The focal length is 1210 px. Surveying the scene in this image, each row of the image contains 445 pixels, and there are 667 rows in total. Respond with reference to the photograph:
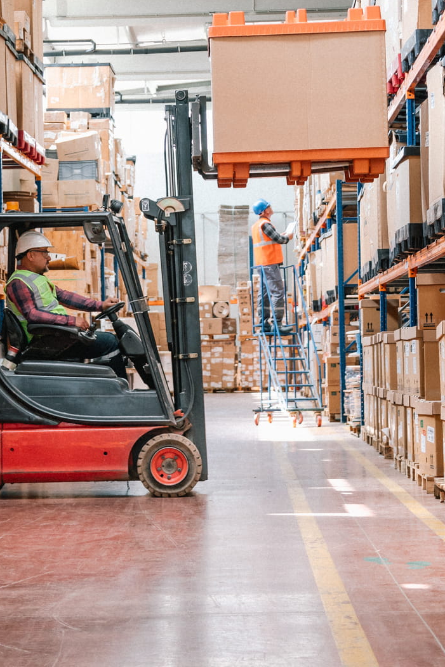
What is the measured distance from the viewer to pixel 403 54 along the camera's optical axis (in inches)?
401

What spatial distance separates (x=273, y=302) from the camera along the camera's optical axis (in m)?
18.5

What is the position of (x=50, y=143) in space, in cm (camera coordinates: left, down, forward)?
(248, -275, 1729)

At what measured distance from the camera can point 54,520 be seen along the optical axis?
25.5 ft

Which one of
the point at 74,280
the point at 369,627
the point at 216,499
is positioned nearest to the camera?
the point at 369,627

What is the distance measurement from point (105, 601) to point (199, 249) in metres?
29.2

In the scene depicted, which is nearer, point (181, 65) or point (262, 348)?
point (262, 348)

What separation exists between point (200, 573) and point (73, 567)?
26.6 inches

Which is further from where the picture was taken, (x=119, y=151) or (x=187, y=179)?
(x=119, y=151)

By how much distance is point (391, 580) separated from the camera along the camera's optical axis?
555cm

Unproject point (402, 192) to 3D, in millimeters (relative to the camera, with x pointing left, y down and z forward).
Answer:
(-1479, -1165, 10063)

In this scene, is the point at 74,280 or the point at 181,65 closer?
the point at 74,280

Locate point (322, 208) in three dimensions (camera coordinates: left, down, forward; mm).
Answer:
(-1451, -1828, 17747)

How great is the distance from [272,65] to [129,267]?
1928mm

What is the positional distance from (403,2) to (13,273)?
4070mm

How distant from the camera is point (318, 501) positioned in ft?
27.8

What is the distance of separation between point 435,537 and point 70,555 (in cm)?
201

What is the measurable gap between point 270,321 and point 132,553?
12.4 metres

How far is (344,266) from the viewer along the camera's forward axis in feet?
53.9

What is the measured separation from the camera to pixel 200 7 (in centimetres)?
2398

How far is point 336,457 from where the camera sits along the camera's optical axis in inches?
464

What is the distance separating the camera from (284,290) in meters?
19.0

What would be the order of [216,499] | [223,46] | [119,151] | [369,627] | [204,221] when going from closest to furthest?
[369,627], [223,46], [216,499], [119,151], [204,221]
